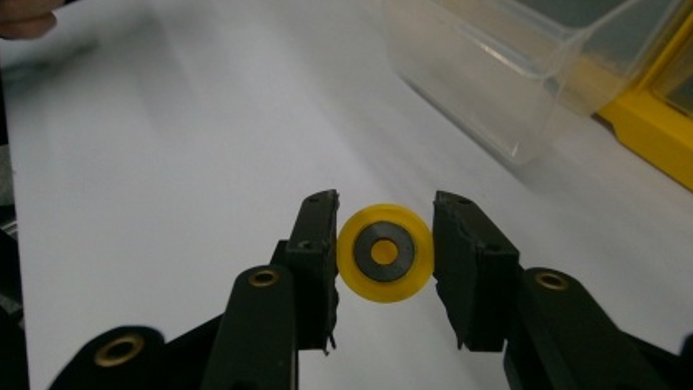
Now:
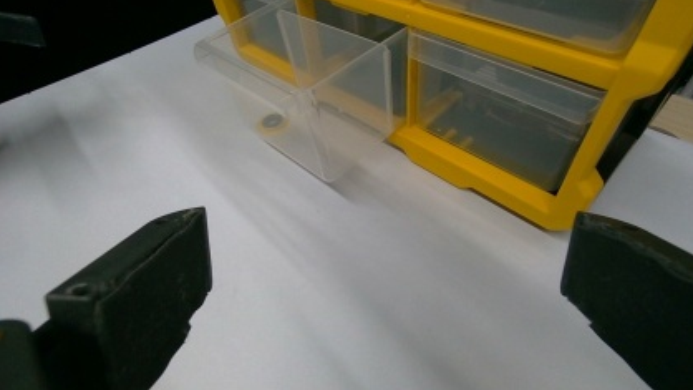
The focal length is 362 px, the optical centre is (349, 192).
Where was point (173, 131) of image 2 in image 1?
[283, 52]
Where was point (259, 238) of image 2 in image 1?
hidden
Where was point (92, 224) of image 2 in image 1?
[193, 163]
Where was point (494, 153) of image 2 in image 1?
out of view
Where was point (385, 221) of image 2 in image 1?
[582, 227]
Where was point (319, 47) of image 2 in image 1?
out of view
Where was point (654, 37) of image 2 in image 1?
out of view
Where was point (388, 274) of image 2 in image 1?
hidden
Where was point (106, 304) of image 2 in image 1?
on the gripper
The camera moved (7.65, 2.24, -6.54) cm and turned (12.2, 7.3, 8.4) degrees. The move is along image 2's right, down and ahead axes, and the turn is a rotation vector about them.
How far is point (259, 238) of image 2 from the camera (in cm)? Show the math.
In image 1: hidden, so can't triangulate
Depth by eye ≈ 26.7 cm
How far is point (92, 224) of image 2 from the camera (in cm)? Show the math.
In image 1: (193, 163)
Lens distortion: small
With the camera's turn undone = (193, 163) rotated by (-12.2, -7.3, -8.4) degrees = (135, 270)
Parallax in y = 270 − 224 = 46 px
Pixels from centre = 270 − 192 = 78 px
Depth = (focal length × move down − pixels from centre × move ahead) ÷ parallax = (362 × 2.24 − 78 × (-6.54)) ÷ 46 = (810.88 − (-510.12)) ÷ 46 = 1321 ÷ 46 = 28.7 cm
